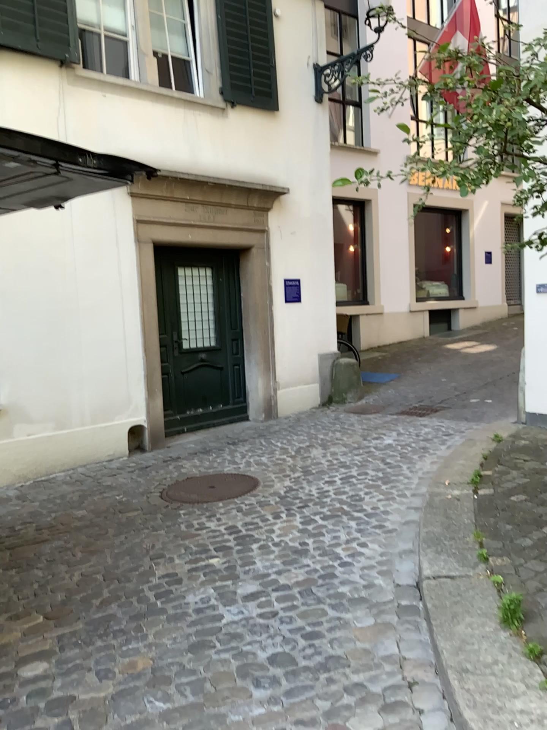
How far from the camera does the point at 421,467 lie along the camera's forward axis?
4.48 metres

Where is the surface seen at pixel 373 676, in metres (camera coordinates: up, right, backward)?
(-1.11, 0.35, -2.16)

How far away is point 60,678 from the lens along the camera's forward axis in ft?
7.35

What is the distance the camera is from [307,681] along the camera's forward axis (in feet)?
7.04

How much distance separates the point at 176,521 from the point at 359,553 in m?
1.21

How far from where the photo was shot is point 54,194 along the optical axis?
9.85 feet

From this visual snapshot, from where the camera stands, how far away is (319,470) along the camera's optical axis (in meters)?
4.67

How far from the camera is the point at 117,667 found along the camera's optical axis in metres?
2.28

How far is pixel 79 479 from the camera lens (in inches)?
195

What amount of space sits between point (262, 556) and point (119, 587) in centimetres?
74

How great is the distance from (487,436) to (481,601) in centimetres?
270

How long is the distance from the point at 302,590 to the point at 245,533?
0.78m

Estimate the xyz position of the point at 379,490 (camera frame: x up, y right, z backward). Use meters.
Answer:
(-0.87, 0.71, -4.12)

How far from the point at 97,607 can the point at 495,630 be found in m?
1.71

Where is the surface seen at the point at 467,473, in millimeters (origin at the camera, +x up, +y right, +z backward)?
(-735, 1282, -4043)

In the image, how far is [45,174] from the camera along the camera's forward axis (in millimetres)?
2764

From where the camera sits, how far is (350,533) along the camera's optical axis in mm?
3443
